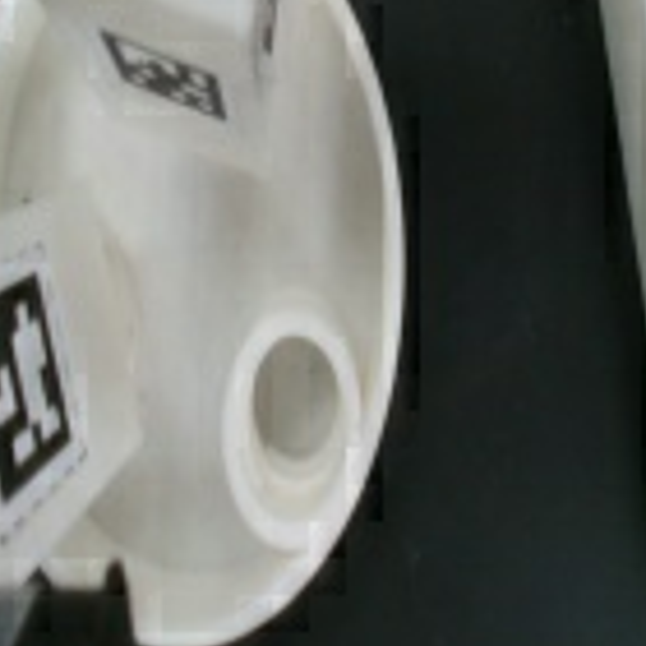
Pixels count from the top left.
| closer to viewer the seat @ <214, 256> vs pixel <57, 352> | Pixel <57, 352>. |
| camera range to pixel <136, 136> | 194mm. |
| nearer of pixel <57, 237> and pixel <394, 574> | Pixel <57, 237>. |
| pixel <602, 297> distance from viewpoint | 195mm. |
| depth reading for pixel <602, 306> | 196mm. |
